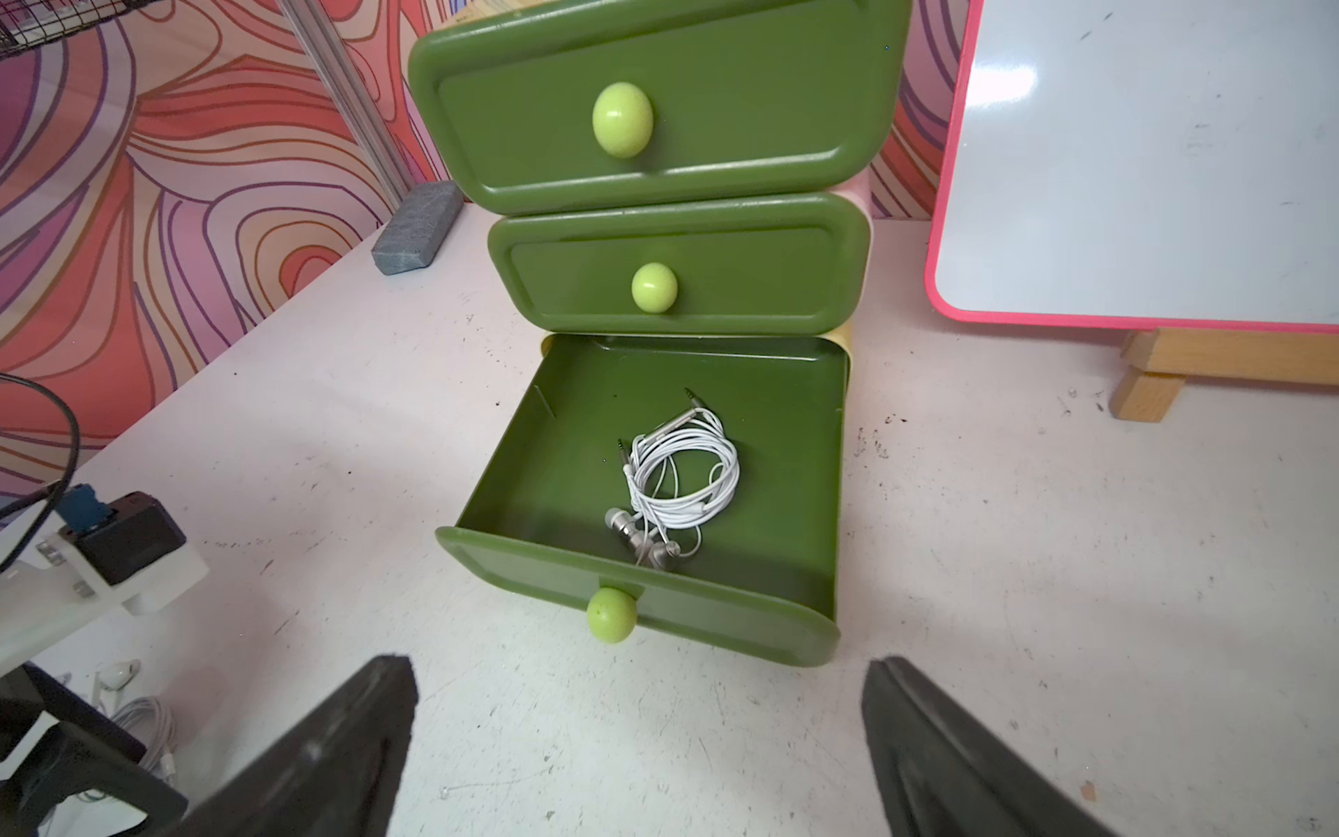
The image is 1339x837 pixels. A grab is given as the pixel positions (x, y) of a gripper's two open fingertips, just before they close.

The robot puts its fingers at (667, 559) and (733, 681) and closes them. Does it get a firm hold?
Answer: Yes

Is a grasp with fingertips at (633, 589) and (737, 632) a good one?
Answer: No

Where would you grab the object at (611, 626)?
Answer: [[598, 540], [663, 668]]

